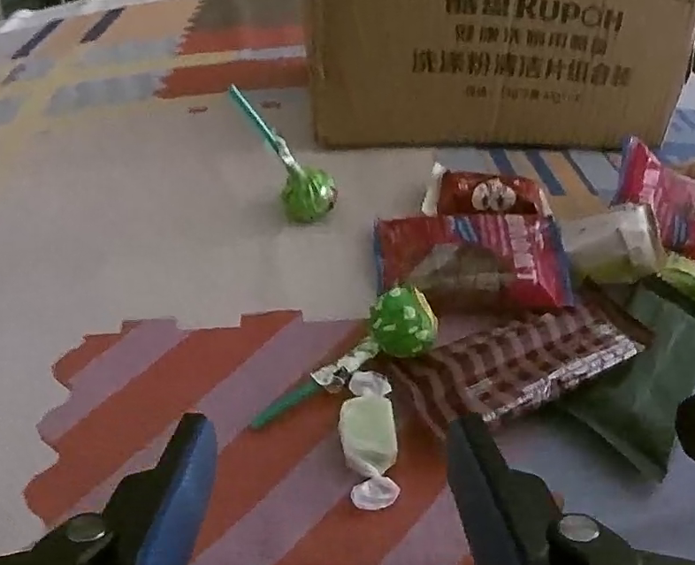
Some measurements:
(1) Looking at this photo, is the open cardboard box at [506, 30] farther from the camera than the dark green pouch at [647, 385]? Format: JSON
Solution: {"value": true}
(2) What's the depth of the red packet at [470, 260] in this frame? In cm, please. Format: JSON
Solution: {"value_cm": 21.4}
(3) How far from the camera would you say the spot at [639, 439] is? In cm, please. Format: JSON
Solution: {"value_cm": 16.6}
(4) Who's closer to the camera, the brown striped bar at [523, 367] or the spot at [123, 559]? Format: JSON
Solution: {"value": "spot at [123, 559]"}
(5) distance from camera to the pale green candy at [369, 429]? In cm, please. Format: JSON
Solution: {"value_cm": 16.9}
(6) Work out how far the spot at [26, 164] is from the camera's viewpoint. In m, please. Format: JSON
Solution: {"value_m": 0.305}
